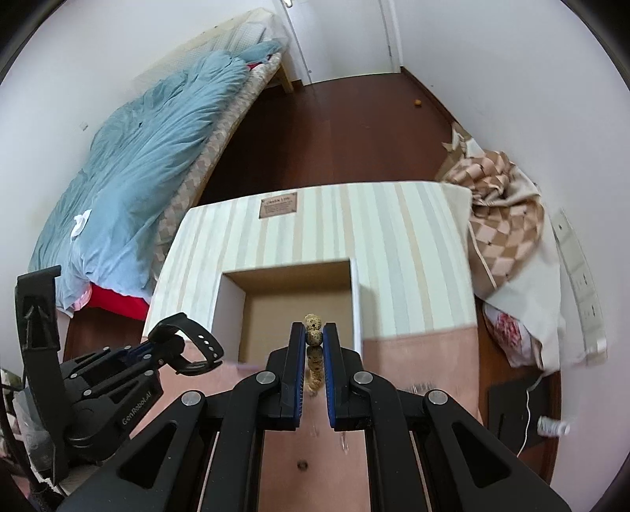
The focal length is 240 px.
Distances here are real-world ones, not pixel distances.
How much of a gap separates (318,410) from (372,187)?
364 mm

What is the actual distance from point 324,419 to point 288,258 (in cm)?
24.2

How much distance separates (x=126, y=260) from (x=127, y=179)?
219 millimetres

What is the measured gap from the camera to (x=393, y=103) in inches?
52.46

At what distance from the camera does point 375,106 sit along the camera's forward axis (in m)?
1.354

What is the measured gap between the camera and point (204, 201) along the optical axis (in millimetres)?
1271

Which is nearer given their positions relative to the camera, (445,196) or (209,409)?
(209,409)

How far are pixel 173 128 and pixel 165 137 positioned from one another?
0.183 ft

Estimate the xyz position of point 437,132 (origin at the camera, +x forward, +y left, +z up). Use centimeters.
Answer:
(110.0, -70.9, 77.7)

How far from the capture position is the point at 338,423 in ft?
0.206

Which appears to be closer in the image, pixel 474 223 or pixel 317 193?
pixel 317 193

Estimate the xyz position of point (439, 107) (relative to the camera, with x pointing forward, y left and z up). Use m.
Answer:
(1.157, -0.810, 1.035)

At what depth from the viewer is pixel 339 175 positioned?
1.085 meters

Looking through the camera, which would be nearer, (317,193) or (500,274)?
(317,193)

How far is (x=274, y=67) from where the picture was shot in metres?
1.232

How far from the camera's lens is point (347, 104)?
1436mm

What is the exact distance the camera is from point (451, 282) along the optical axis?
296mm
